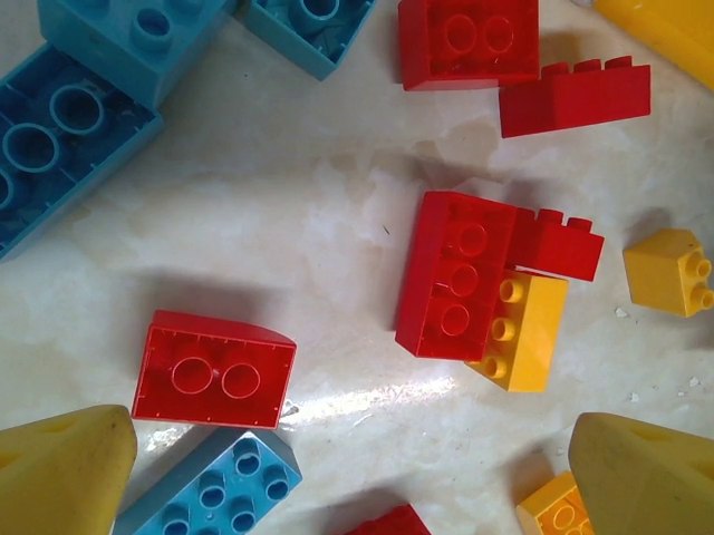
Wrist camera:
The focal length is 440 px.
Right now, the red brick at x=214, y=370 is 0.072 m from the gripper tips.
